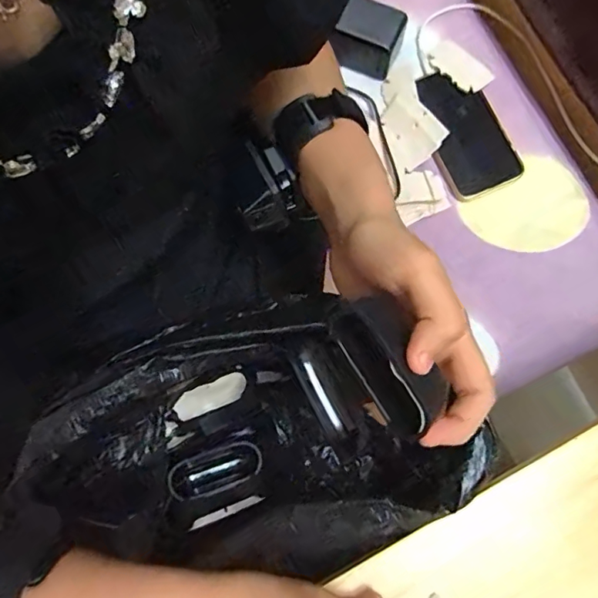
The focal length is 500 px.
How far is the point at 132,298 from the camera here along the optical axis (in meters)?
0.372

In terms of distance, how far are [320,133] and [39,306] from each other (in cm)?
22.2

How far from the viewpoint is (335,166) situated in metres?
0.291

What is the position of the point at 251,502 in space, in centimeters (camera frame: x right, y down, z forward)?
(-3.5, 15.2, 37.0)

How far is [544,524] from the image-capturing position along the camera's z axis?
13.62 inches

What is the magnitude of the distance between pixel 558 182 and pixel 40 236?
0.466 m

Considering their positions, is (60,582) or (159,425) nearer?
(60,582)

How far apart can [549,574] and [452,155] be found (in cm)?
39.0

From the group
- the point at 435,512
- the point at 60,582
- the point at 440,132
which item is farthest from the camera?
the point at 440,132

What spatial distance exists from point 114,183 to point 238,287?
0.122 metres

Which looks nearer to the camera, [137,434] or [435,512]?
[435,512]

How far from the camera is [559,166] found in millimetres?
499

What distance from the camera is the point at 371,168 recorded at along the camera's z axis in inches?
11.28

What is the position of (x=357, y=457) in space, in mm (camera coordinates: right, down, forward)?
(44, 117, 367)

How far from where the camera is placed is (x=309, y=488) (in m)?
0.368

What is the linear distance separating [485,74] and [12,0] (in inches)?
18.78

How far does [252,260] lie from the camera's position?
15.91 inches

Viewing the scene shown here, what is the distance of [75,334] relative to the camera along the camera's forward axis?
0.355 meters

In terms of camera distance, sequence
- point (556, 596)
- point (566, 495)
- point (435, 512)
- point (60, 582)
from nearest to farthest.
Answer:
point (60, 582) → point (435, 512) → point (556, 596) → point (566, 495)

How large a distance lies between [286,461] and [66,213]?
9.38 inches

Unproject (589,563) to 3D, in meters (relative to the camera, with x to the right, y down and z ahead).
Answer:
(0.188, 0.172, 0.321)

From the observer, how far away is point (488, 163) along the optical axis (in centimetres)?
51.7

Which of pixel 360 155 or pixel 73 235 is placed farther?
pixel 73 235
